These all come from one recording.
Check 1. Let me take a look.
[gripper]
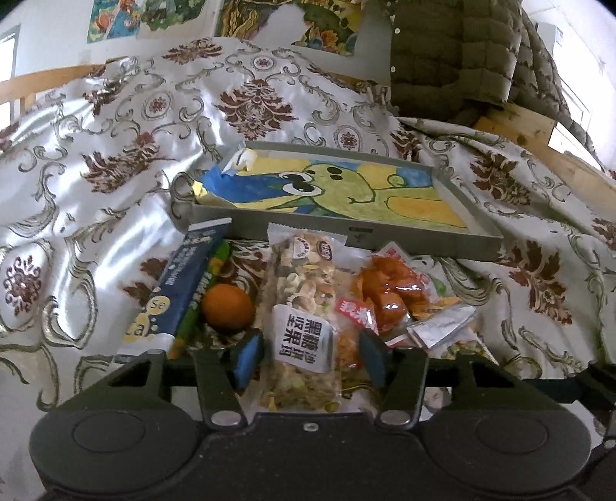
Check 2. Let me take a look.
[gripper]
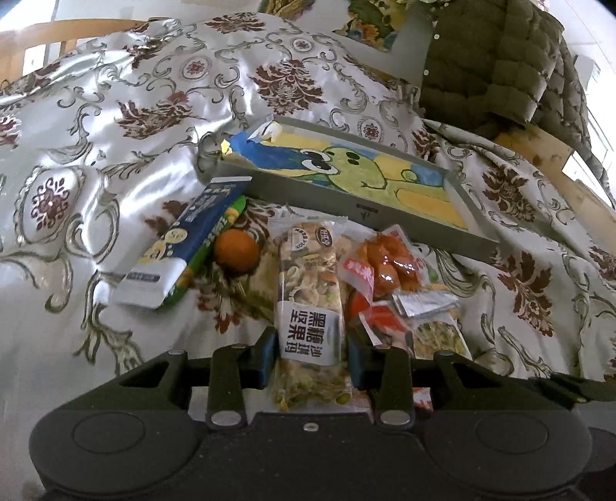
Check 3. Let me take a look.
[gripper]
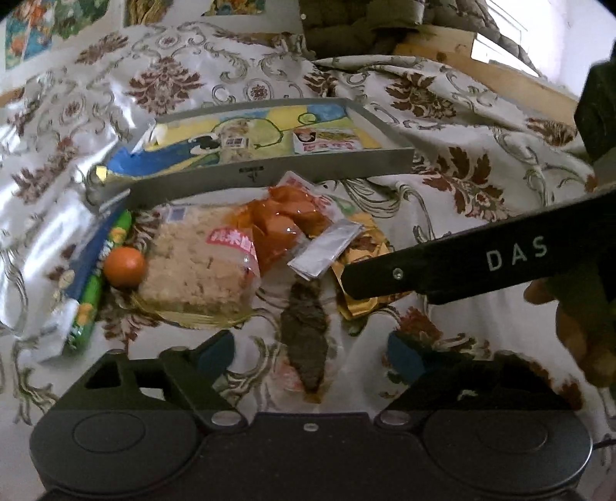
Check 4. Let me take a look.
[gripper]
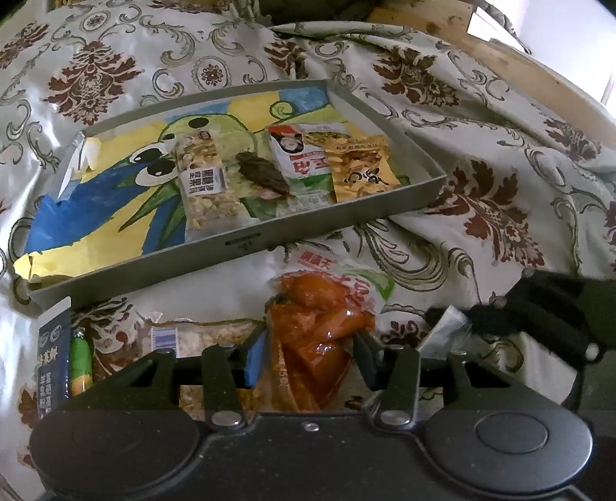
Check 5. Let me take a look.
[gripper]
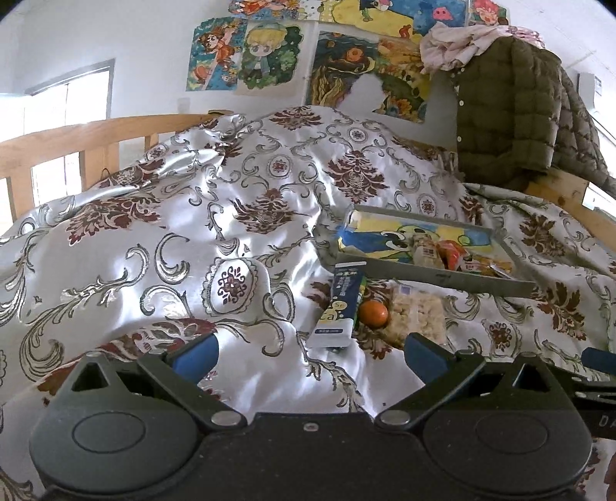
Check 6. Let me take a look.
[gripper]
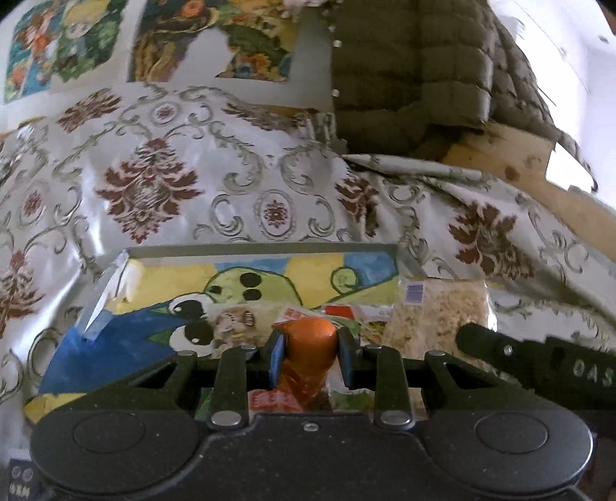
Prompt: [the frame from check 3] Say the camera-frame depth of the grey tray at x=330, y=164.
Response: about 0.277 metres

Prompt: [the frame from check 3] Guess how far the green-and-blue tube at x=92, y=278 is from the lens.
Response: about 0.162 metres

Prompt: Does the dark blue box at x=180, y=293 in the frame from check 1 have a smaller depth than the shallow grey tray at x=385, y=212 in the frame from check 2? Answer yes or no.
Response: yes

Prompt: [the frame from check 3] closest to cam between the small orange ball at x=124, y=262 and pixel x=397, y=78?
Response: the small orange ball at x=124, y=262

